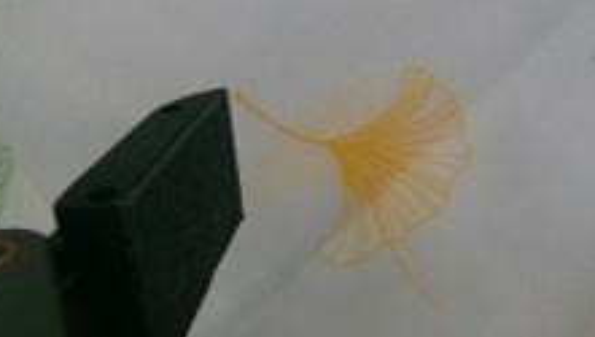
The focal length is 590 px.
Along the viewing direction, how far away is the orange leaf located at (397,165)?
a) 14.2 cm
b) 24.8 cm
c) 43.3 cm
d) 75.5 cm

a) 14.2 cm

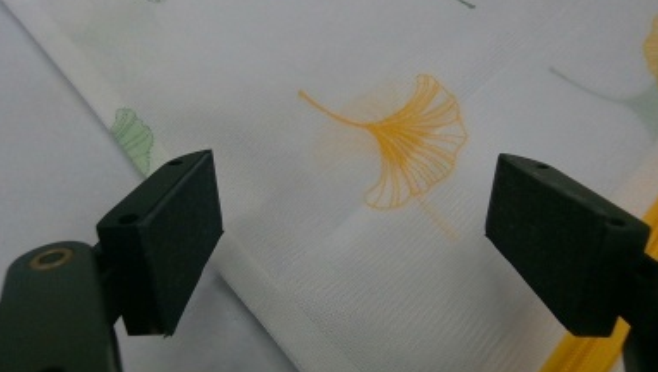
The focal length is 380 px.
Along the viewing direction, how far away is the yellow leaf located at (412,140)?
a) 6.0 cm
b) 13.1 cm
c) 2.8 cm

b) 13.1 cm

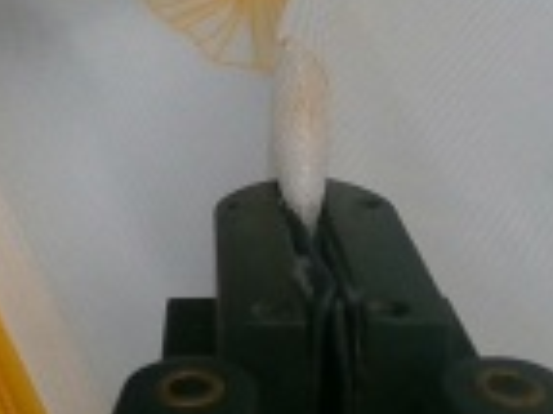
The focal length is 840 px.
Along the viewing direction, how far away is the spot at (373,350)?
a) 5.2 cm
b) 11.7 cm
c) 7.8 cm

c) 7.8 cm

